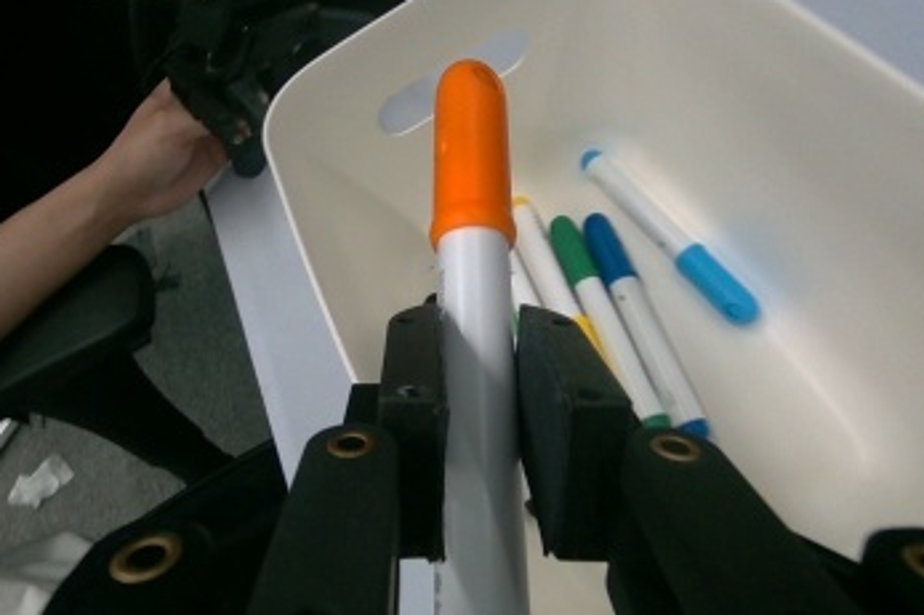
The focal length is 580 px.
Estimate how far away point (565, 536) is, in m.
0.076
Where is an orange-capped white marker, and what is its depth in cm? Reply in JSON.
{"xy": [480, 587], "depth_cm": 8.4}
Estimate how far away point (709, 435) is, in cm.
27.0
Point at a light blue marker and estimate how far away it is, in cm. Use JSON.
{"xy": [725, 291], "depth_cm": 28.0}
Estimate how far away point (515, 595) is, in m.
0.085
